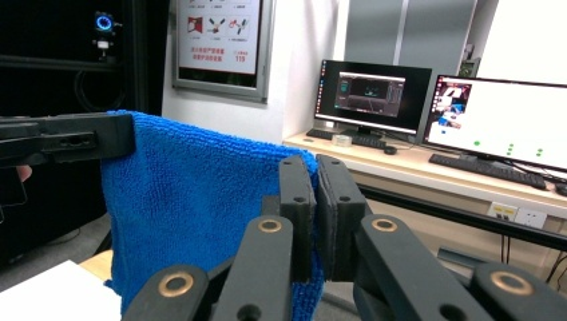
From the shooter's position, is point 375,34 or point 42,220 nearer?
point 42,220

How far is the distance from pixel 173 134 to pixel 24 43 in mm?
1436

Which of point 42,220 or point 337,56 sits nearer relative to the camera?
point 42,220

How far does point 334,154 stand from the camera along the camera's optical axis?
1385mm

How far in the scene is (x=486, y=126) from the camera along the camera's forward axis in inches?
54.35

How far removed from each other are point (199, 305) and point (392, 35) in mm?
1968

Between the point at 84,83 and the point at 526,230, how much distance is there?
71.84 inches

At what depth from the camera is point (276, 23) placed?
136.4cm

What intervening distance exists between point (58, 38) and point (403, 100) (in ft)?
5.47

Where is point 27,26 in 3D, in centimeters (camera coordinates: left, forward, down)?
(100.0, 113.2, -52.5)

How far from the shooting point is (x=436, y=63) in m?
1.66

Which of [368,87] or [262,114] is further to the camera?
[368,87]

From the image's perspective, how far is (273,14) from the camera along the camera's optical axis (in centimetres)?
135.5

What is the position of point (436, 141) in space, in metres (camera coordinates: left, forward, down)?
(-0.807, 1.520, -0.100)

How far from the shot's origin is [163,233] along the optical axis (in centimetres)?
17.5

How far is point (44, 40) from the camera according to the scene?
3.916ft

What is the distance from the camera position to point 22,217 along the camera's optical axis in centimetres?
137.5

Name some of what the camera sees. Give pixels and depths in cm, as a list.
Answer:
- keyboard (484, 167): 131.3 cm
